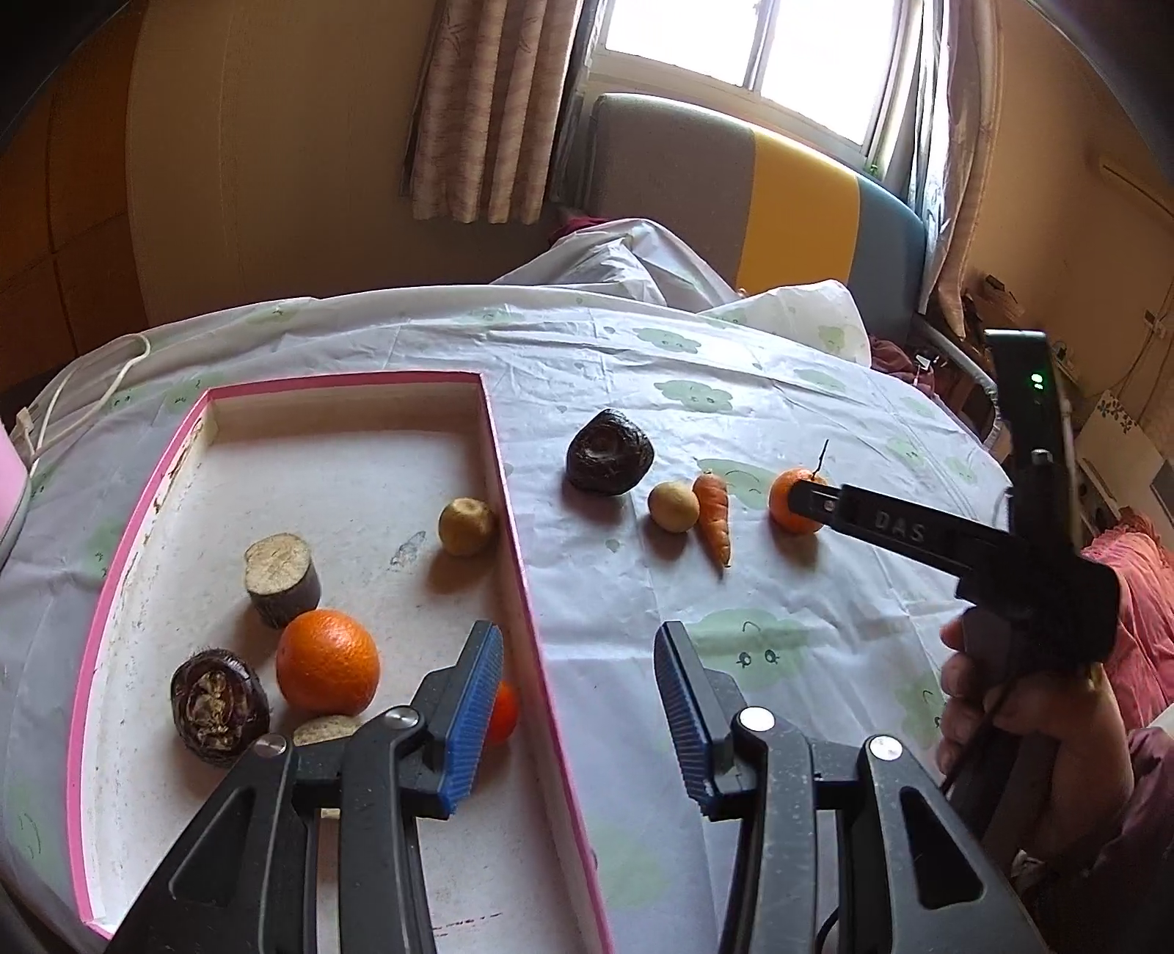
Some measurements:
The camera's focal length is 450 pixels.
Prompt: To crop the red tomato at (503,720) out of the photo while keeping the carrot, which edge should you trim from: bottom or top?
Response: bottom

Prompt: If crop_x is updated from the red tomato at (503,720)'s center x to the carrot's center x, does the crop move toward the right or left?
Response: right

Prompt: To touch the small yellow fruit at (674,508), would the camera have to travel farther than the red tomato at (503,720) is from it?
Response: yes

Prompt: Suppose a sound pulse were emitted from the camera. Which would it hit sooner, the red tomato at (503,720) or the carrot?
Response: the red tomato

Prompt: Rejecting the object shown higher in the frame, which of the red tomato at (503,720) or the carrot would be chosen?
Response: the red tomato

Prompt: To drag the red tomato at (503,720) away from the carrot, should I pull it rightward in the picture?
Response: no

